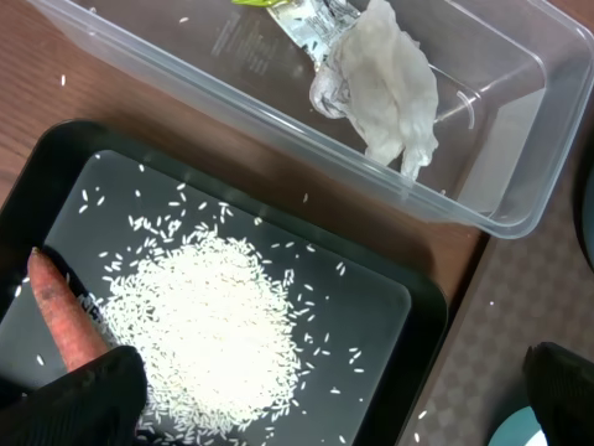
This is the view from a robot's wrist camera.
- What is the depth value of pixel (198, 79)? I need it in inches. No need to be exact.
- about 8 inches
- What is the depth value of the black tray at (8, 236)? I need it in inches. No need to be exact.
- about 10 inches
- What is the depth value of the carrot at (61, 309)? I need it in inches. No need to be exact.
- about 10 inches
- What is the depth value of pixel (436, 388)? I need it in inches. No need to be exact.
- about 12 inches
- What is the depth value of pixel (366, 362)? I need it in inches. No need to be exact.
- about 11 inches
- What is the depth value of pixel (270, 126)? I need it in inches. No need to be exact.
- about 8 inches
